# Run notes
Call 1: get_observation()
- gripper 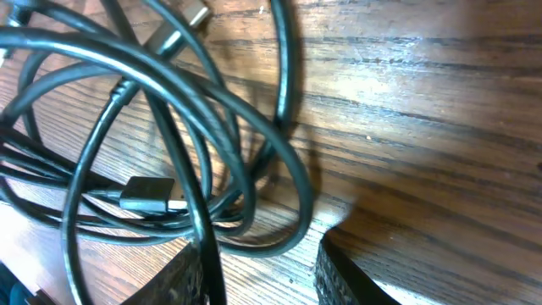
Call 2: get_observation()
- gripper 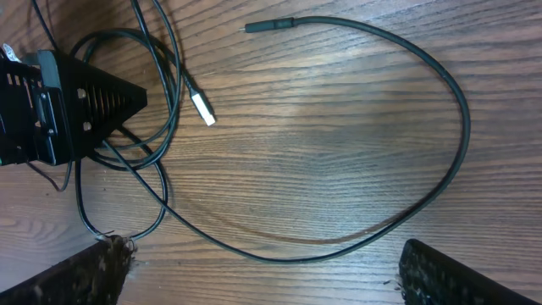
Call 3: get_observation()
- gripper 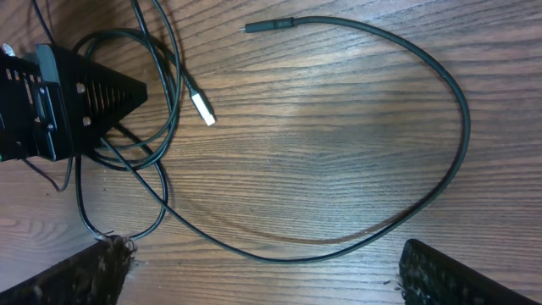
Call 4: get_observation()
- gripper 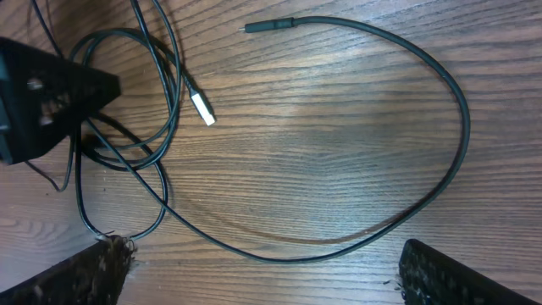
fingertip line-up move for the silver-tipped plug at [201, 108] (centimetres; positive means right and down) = -5.9, -0.7
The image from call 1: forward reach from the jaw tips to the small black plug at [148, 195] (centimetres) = 1.9
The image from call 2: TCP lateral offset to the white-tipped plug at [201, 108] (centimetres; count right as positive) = -5.8
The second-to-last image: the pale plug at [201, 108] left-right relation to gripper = left
